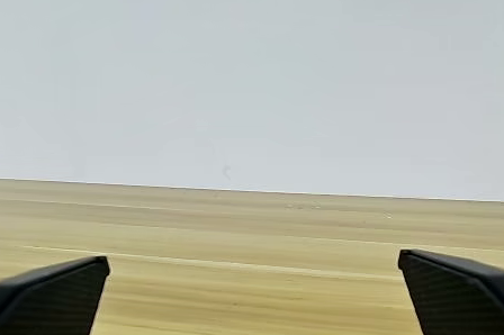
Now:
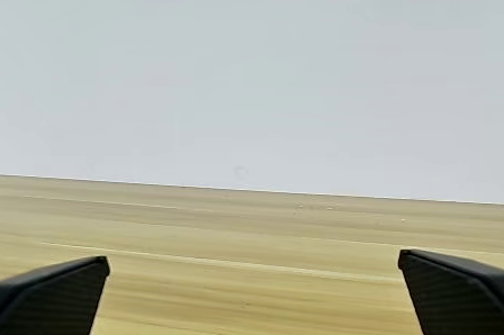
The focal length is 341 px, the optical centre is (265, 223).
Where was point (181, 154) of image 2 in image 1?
[169, 155]
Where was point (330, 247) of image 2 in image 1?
[318, 246]
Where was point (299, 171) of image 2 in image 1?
[288, 171]
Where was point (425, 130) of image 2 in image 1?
[412, 129]
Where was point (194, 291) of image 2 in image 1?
[181, 292]
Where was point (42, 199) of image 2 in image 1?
[27, 202]
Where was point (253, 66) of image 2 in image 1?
[240, 67]
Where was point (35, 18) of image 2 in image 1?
[19, 19]
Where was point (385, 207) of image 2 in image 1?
[373, 205]
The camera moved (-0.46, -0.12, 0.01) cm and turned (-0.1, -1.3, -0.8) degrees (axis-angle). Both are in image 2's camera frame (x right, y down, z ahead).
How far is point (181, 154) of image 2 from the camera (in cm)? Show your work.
In image 1: (169, 155)
Lens distortion: small
Without the rotation = (169, 155) rotated by (0.1, 1.3, 0.8) degrees = (178, 154)
Disparity in x = 178 − 181 = -3 px, too small to triangulate
Depth ≈ 68.9 cm
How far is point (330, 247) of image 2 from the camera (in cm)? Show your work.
In image 1: (318, 246)
Lens distortion: small
Without the rotation = (318, 246) rotated by (0.1, 1.3, 0.8) degrees = (326, 246)
Disparity in x = 326 − 330 = -4 px, too small to triangulate
Depth ≈ 41.4 cm
